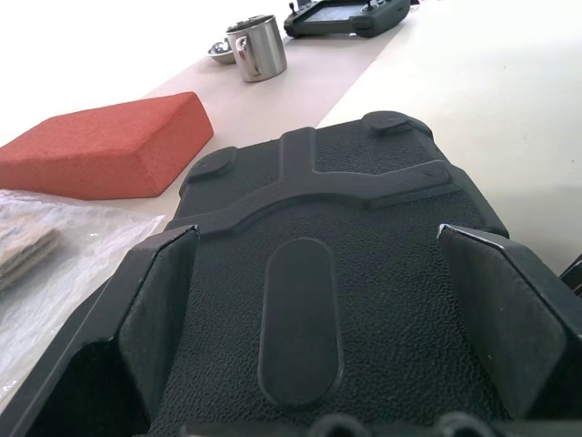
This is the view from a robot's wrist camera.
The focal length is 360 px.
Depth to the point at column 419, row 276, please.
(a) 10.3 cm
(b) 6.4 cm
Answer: (a)
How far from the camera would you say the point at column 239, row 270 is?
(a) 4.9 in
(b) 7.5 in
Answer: (a)
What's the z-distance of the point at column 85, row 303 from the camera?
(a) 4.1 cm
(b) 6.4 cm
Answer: (b)
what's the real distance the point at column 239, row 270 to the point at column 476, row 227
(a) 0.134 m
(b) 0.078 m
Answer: (b)
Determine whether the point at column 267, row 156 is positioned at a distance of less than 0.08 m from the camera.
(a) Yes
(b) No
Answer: (b)
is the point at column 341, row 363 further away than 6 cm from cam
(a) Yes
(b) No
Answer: (a)
